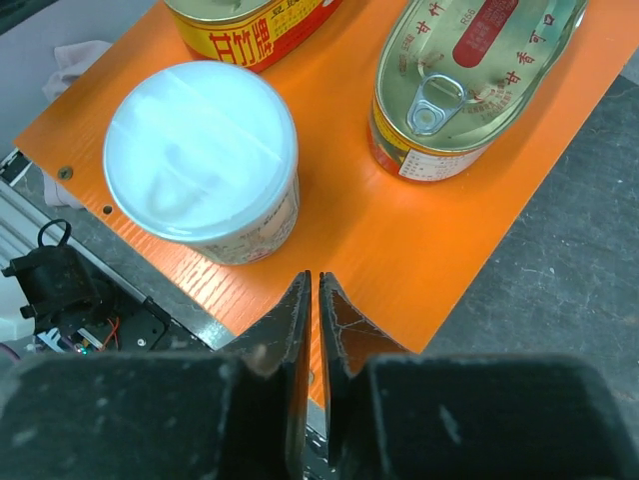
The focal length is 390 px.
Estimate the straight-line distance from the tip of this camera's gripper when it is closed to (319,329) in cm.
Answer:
4.7

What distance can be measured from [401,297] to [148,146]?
130 mm

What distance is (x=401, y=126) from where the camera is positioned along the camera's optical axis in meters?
0.17

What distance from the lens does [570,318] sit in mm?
528

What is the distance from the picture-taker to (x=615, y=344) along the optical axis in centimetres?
52.0

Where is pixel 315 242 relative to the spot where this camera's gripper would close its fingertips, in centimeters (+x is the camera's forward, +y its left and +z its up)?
(4.8, 0.0, 1.6)

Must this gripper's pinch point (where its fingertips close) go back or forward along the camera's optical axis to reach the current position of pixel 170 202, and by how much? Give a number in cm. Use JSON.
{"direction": "back", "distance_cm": 1.9}

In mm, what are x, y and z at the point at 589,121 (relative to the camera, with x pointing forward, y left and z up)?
(589, -413, 183)

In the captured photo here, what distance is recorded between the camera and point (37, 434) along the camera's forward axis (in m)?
0.03

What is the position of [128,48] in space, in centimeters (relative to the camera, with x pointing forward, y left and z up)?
(22.0, 10.9, 11.0)

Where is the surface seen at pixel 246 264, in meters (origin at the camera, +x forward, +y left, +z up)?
(0.193, 0.036, -0.012)

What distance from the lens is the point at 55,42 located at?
1.910ft

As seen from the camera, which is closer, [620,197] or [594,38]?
[594,38]

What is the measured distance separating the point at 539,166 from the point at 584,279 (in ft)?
1.41

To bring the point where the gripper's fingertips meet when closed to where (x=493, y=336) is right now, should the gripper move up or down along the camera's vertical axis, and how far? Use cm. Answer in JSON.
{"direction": "down", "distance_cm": 11.1}

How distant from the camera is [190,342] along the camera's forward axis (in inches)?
20.48

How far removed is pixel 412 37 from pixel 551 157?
0.10m

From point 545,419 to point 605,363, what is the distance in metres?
0.62

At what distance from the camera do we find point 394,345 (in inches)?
3.30

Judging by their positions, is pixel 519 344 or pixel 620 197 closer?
pixel 519 344

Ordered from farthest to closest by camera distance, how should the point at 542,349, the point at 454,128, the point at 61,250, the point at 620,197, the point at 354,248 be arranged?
1. the point at 620,197
2. the point at 542,349
3. the point at 61,250
4. the point at 354,248
5. the point at 454,128

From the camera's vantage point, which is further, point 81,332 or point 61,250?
point 81,332

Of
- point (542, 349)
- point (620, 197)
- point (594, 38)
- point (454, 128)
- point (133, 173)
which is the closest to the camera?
point (133, 173)

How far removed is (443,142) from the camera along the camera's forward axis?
164 mm

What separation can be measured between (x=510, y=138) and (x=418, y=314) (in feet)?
0.35

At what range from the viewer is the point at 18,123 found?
0.60 metres

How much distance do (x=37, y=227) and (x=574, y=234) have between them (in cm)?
76.9
